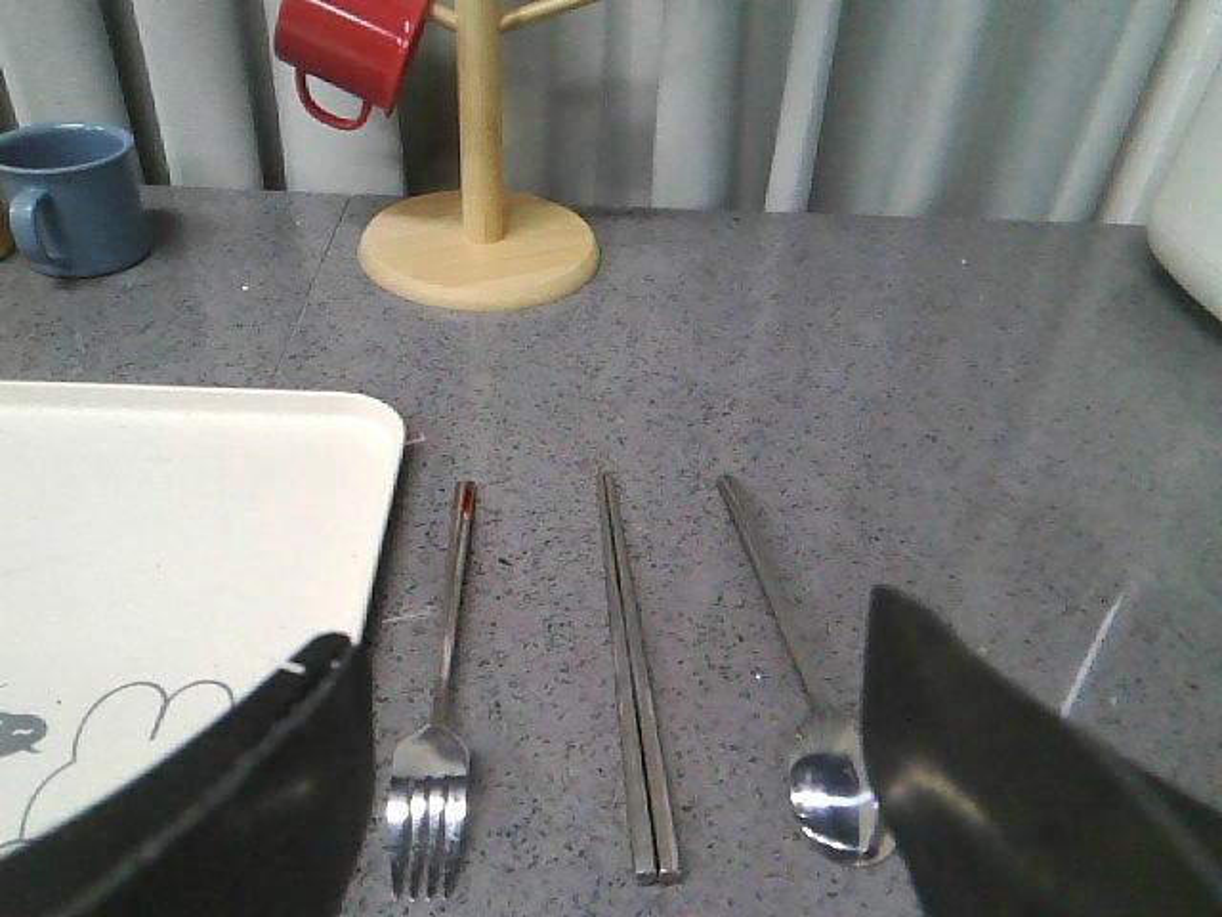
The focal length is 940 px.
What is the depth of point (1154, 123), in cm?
65.8
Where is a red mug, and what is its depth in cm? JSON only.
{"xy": [346, 42], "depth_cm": 50.2}
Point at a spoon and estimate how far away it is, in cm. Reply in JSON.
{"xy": [833, 801], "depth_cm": 30.3}
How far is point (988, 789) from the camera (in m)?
0.09
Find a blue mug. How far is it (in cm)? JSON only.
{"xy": [79, 220], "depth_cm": 52.4}
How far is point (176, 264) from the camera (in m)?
0.56
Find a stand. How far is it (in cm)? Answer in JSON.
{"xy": [485, 247], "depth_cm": 58.1}
